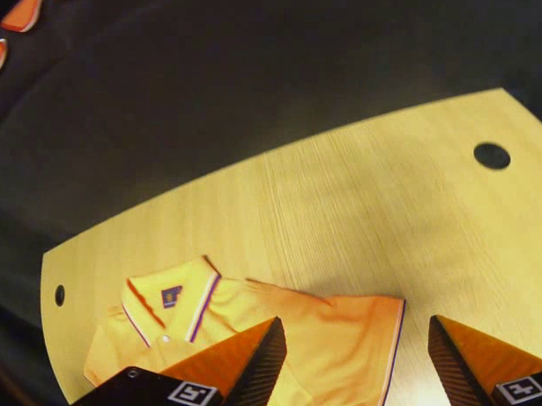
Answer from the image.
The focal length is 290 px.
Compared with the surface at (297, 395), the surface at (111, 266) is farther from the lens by 22.2cm.
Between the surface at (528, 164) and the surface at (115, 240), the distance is 68.4cm.
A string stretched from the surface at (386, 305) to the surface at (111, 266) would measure 46.1cm.
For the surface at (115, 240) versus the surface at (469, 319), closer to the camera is the surface at (469, 319).
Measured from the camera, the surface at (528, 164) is 25.0cm away.
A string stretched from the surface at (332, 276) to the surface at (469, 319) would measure 15.3cm.
